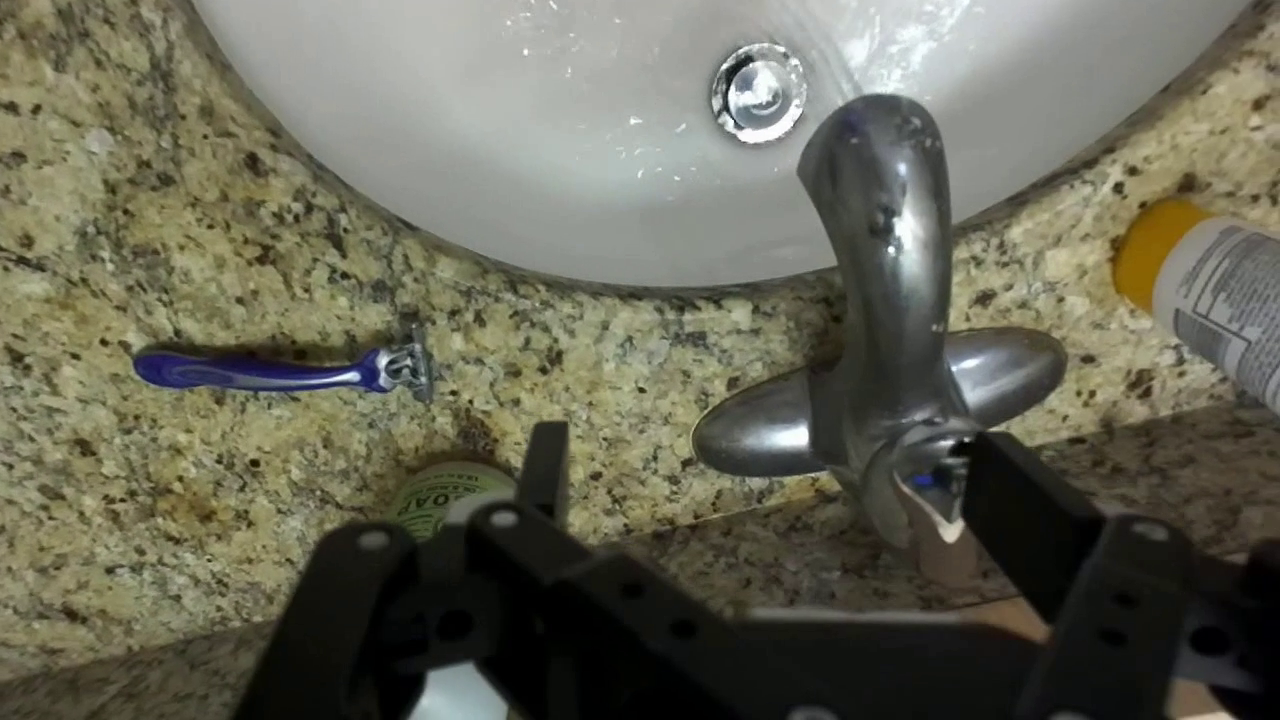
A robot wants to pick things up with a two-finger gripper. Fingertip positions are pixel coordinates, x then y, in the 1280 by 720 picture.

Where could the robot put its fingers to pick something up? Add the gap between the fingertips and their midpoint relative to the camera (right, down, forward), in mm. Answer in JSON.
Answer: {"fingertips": [[282, 324], [290, 399]], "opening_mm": 35, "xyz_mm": [-147, 0, 306]}

